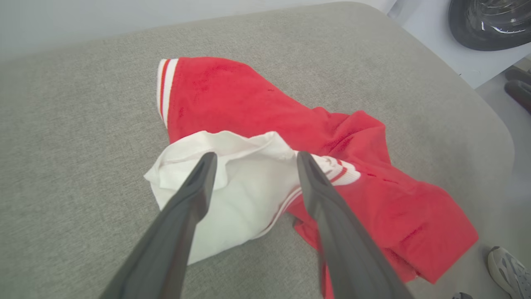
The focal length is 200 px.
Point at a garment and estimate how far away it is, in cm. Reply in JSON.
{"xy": [216, 98], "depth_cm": 17.0}
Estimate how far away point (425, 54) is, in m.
0.426
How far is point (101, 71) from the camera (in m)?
0.228
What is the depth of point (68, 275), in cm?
13.3
